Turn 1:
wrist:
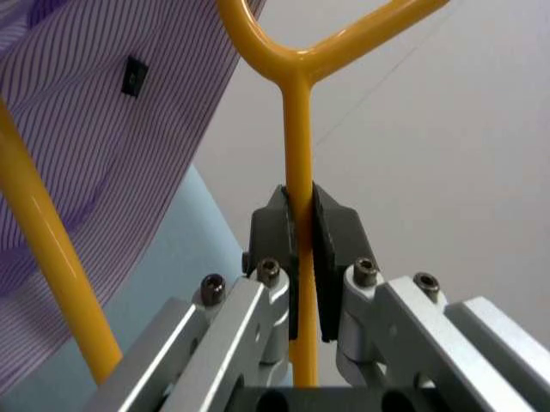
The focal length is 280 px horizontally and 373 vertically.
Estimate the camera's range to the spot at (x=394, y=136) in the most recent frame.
Approximately 25.2 in
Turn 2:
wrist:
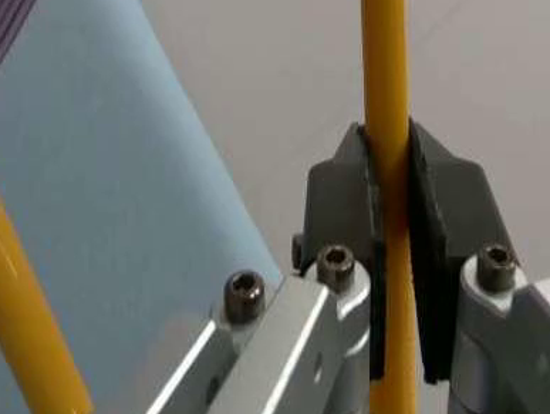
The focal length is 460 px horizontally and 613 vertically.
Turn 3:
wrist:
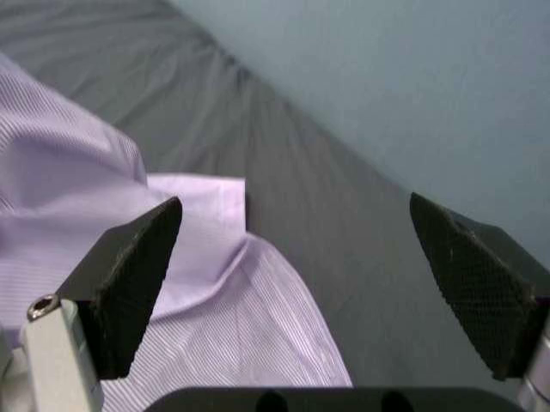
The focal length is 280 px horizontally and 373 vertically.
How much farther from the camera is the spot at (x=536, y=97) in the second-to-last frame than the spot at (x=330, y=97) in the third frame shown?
6.8 in
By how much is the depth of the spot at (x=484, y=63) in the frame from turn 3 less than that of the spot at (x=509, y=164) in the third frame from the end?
13.9 in
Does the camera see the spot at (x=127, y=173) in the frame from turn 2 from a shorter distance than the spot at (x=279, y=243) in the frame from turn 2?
Yes
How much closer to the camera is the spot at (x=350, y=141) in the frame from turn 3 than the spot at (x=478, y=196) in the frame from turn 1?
7.2 in
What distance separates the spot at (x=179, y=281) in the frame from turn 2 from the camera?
Approximately 19.4 in
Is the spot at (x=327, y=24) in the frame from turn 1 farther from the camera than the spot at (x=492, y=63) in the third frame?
Yes
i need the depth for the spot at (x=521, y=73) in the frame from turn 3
Approximately 10.8 in
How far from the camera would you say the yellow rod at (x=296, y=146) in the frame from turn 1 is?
Approximately 4.6 in
